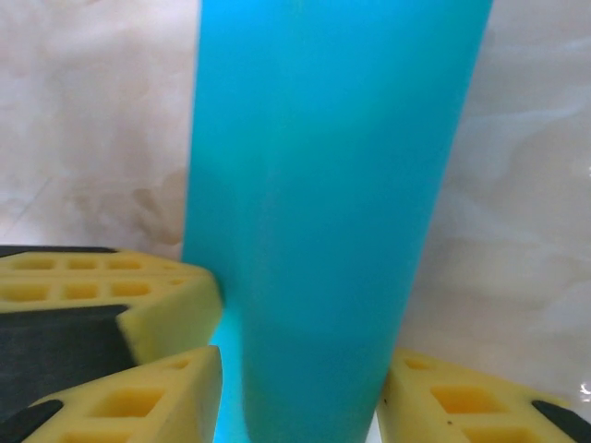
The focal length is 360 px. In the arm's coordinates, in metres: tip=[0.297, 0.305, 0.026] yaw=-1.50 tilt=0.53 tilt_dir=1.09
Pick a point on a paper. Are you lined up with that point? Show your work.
Paper: pixel (323, 185)
Where the gripper would land: (298, 362)
Offset right in the image ~ 0.009 m
Offset up in the image ~ 0.046 m
Image right, in the arm's axes = (cos(yaw), sin(yaw)) = (cos(-1.50), sin(-1.50)) = (0.071, -0.997)
Image up, in the arm's axes = (-sin(yaw), cos(yaw)) = (0.997, 0.071)
Move = offset right * image right + offset up * image up = 0.009 * (0.071, -0.997) + 0.046 * (0.997, 0.071) = (0.047, -0.006) m
Target = tip + move = (0.297, 0.305) + (0.047, -0.006) = (0.344, 0.299) m
Length of the move = sqrt(0.047**2 + (-0.006)**2) = 0.047 m
Lined up (within 0.02 m)? 0.047 >= 0.02, so no
